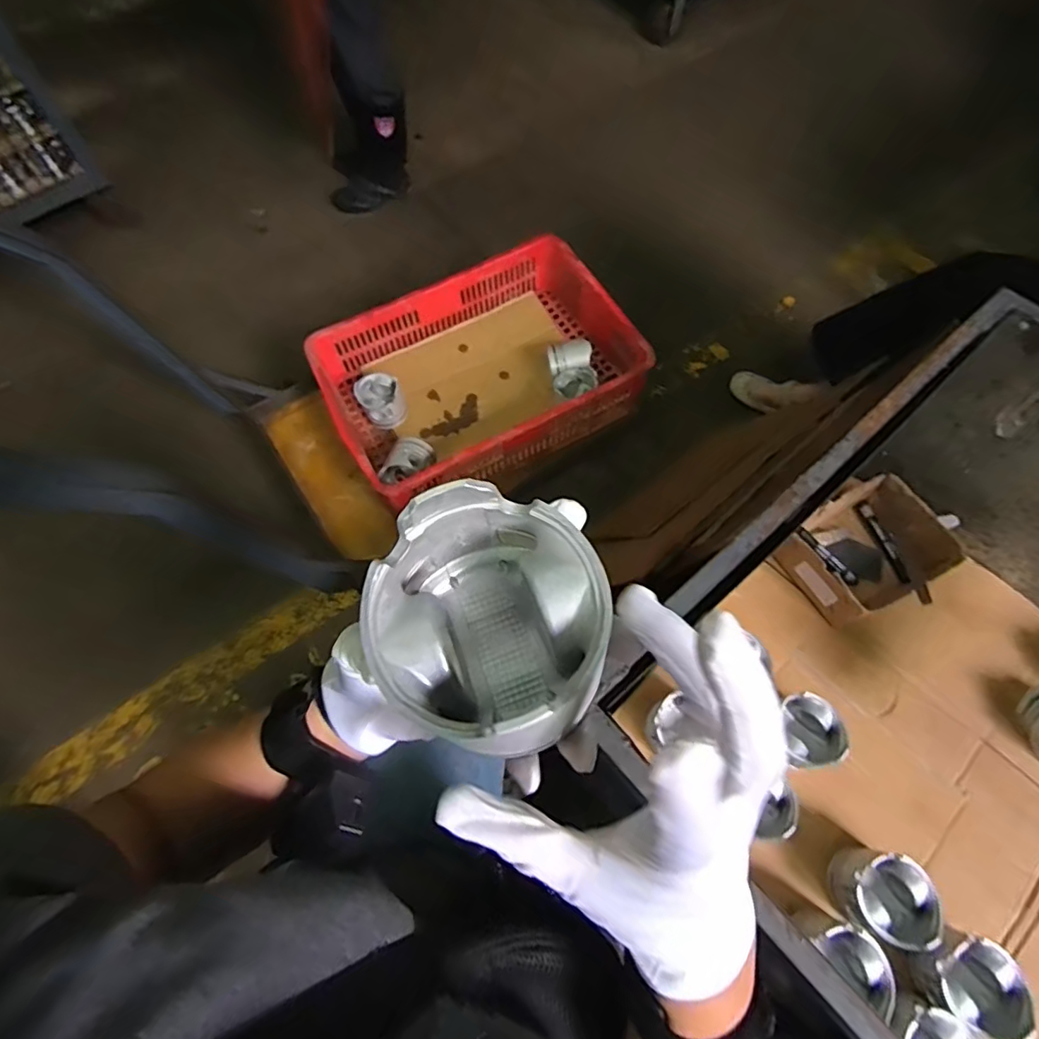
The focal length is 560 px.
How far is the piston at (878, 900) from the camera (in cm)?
68.4
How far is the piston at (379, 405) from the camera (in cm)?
121.6
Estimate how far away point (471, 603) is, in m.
0.187
